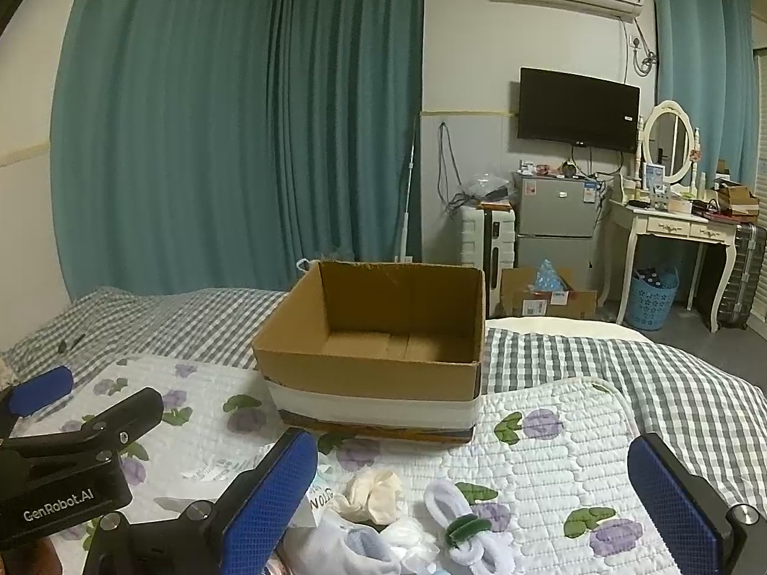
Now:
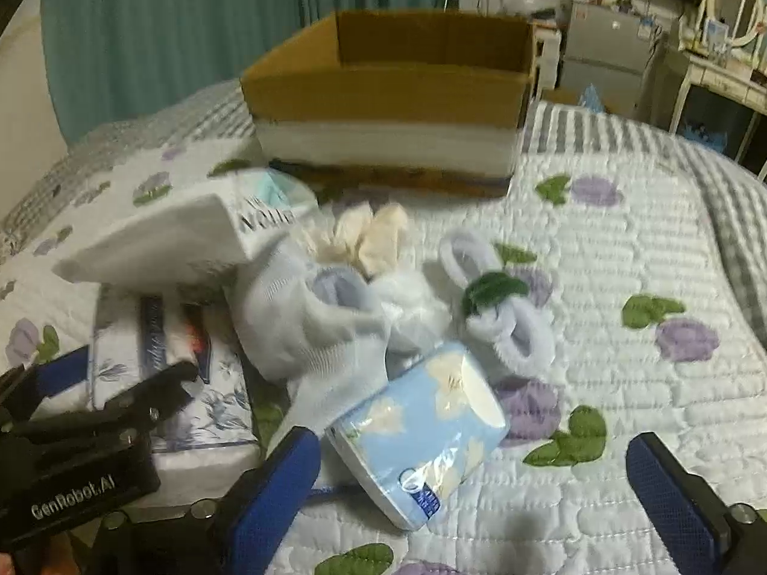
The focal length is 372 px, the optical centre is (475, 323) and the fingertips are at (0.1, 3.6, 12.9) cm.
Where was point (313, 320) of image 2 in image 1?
[352, 566]
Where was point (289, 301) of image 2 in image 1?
[333, 551]
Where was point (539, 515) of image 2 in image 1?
out of view
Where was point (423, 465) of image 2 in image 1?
out of view
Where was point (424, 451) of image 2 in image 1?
out of view
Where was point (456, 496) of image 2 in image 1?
out of view
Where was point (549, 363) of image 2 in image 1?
[510, 573]
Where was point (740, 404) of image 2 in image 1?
[659, 574]
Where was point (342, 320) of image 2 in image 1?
[371, 566]
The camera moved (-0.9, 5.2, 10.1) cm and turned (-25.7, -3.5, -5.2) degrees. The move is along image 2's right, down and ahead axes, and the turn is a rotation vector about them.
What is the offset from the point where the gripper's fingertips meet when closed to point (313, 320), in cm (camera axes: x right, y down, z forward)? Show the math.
In image 1: (352, 566)
Lens distortion: too large to triangulate
Depth by eye ≈ 14.6 cm
Right of the camera ≈ -6.8 cm
Down from the camera ≈ -0.1 cm
Offset = (right, down, depth) − fingertips = (-6.8, -0.1, 14.6) − (0.1, 3.6, 12.9) = (-6.9, -3.7, 1.7) cm
Between the fingers? no
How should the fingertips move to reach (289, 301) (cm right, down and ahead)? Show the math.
In image 1: (333, 551)
Lens distortion: too large to triangulate
Depth by eye ≈ 14.6 cm
Right of the camera ≈ -8.0 cm
Down from the camera ≈ -1.0 cm
Offset = (right, down, depth) − fingertips = (-8.0, -1.0, 14.6) − (0.1, 3.6, 12.9) = (-8.1, -4.6, 1.7) cm
Between the fingers? no
